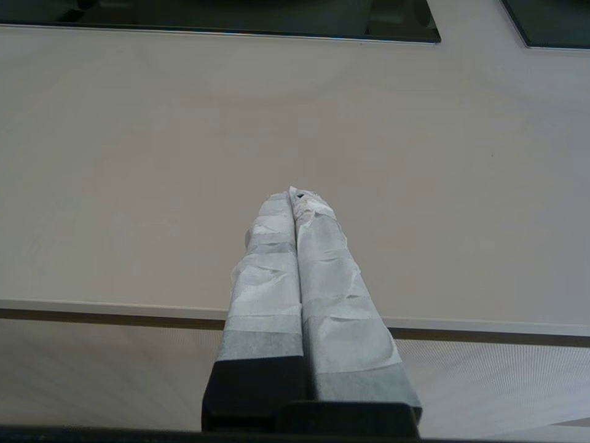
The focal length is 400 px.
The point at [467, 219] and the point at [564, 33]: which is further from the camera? point at [564, 33]
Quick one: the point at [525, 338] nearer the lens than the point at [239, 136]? yep
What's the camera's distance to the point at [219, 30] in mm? 367
